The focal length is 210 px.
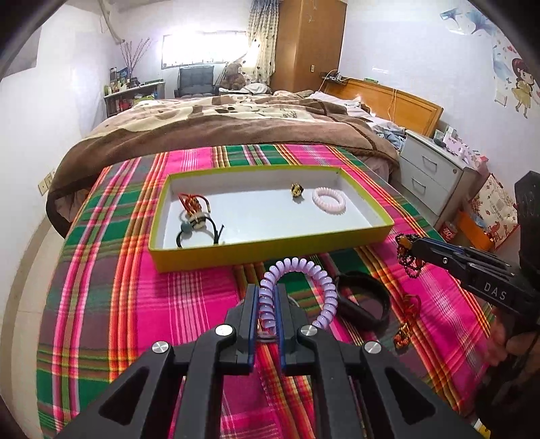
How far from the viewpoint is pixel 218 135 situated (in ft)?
2.260

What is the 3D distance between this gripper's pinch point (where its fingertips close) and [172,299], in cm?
9.5

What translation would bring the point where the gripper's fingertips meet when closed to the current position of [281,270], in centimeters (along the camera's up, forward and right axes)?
(1.2, 0.4, 0.9)

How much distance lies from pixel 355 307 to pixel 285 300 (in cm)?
9.4

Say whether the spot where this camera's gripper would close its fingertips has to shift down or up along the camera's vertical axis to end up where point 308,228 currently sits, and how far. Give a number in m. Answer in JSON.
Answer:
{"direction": "up", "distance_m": 0.044}

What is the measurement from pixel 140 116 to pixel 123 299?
102.2 cm

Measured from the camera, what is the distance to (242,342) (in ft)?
0.243

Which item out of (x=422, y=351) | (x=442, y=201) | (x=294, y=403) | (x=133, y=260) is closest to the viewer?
(x=294, y=403)

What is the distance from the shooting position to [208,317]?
0.160 metres

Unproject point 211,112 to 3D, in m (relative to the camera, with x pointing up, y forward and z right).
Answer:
(0.612, 0.875, -0.278)

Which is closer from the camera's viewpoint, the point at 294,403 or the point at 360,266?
the point at 294,403

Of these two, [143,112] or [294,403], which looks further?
[143,112]

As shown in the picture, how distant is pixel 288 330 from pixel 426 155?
3.765ft

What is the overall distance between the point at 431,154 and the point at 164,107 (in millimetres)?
1545

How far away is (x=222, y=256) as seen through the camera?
0.613 feet

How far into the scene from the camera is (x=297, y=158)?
1.357 feet

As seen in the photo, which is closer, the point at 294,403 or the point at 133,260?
the point at 294,403

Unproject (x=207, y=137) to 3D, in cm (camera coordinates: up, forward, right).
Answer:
(36.0, 67.4, -22.0)

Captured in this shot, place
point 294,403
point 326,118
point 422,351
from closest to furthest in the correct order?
point 294,403
point 422,351
point 326,118

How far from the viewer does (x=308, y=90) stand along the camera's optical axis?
1.876m

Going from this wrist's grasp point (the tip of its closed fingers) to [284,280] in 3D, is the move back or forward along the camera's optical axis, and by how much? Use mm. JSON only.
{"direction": "forward", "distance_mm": 65}

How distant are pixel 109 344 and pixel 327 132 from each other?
100.4 cm

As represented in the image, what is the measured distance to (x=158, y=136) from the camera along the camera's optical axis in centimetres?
62.5

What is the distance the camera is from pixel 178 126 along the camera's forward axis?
2.255 ft

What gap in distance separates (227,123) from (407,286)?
2.814 ft

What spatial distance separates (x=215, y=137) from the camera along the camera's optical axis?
68.0 cm

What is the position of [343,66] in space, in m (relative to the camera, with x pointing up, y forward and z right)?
(1.910, 1.639, 0.854)
